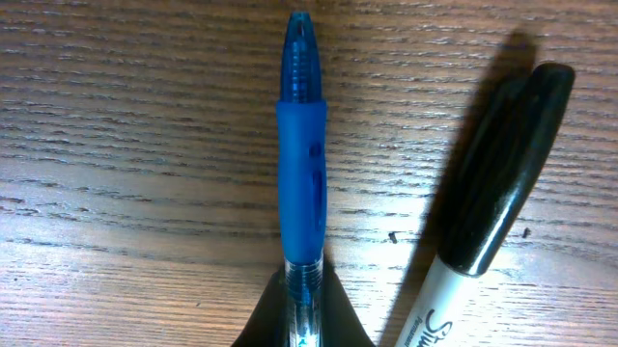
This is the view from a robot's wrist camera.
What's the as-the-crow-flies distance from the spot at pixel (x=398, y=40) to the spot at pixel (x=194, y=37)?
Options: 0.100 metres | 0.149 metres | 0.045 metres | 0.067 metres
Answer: 0.045 metres
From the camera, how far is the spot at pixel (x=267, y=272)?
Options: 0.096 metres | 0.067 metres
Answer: 0.096 metres
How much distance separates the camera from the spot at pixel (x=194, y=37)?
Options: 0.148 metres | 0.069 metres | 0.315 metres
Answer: 0.069 metres
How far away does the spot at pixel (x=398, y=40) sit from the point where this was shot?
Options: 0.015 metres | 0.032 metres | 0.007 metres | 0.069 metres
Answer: 0.069 metres
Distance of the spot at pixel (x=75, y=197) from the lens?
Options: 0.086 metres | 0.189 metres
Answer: 0.086 metres
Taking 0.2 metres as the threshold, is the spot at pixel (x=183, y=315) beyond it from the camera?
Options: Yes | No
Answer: No
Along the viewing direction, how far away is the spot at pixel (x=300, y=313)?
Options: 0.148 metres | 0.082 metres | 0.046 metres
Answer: 0.082 metres
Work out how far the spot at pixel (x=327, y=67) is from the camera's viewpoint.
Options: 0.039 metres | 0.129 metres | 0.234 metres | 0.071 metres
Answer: 0.071 metres
